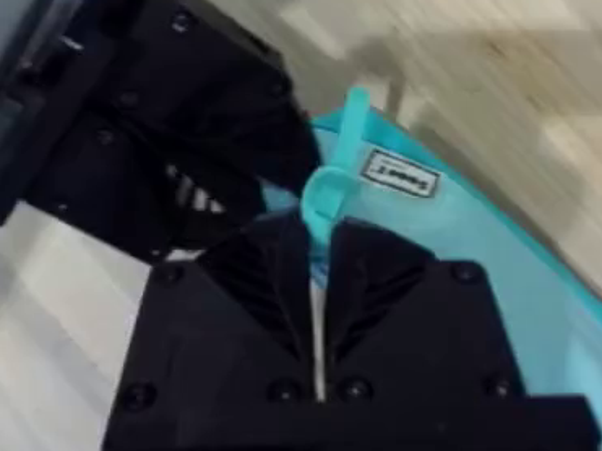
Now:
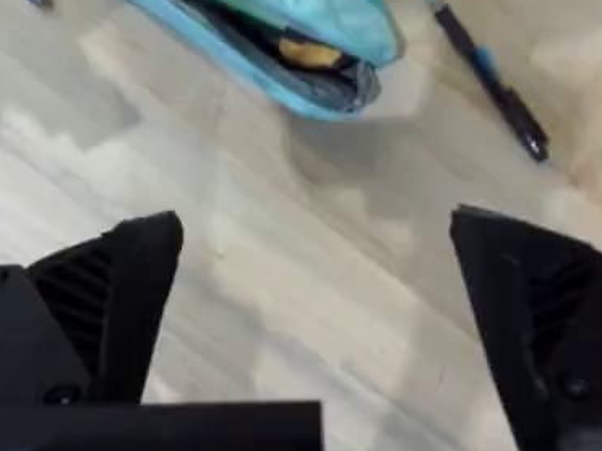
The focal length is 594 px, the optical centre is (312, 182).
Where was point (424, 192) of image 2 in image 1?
out of view
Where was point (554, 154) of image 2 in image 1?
out of view
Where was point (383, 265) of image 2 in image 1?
out of view
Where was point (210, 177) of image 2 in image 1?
out of view
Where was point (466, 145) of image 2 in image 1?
out of view
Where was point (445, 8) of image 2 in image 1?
out of view
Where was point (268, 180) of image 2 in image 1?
out of view
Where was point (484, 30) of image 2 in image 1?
out of view
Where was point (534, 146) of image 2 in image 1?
out of view
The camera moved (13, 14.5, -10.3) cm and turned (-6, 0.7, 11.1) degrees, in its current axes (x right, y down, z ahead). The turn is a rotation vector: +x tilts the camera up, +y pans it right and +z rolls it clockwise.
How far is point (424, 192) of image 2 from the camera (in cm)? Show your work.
In image 1: out of view, so can't triangulate
Depth by eye: about 43.4 cm
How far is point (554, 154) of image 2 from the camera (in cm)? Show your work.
In image 1: out of view, so can't triangulate
Depth by eye: about 41.6 cm
